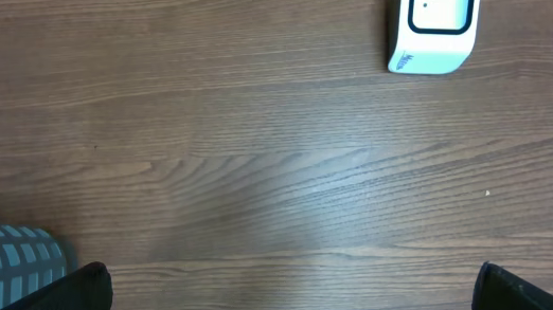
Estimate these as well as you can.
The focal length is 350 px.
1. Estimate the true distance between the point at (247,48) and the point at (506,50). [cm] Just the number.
34.3
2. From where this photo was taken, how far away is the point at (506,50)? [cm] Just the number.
44.4
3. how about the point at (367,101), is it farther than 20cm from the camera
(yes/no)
yes
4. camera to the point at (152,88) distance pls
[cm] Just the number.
44.9
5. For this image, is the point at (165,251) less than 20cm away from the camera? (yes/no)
no
